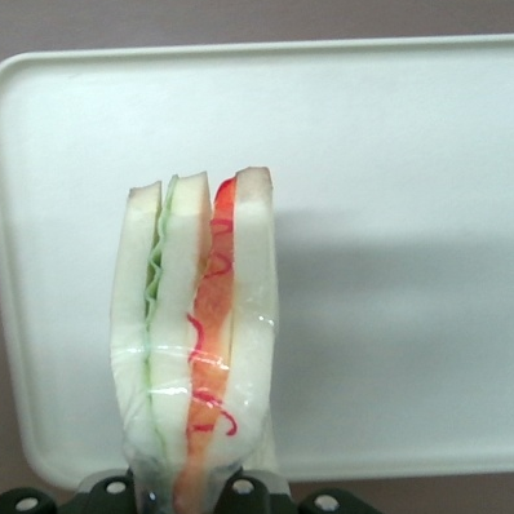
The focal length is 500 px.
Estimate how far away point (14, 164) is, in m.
0.29
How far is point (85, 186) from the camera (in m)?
0.29
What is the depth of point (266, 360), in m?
0.13
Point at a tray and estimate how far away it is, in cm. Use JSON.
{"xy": [435, 229], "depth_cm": 29.8}
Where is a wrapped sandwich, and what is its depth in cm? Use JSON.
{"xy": [194, 345], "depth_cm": 13.1}
